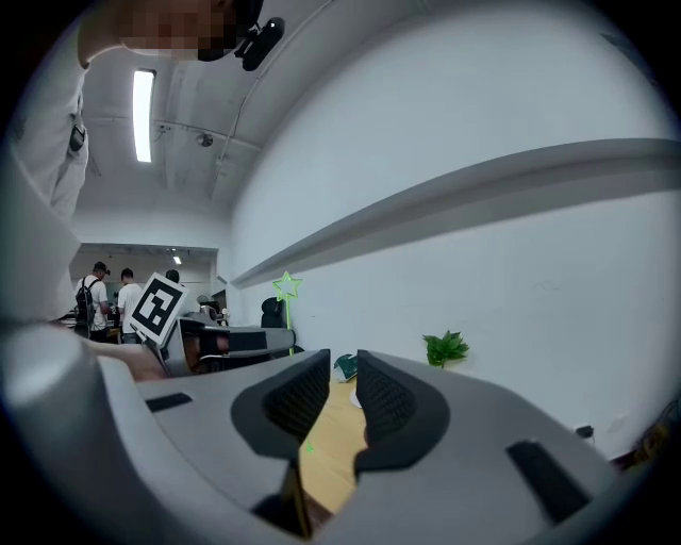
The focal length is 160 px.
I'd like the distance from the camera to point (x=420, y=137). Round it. 0.48 m
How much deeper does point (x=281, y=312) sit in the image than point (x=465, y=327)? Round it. 0.91 m
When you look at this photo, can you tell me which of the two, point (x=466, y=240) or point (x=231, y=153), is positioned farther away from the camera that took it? point (x=231, y=153)
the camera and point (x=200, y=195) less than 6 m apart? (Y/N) Y
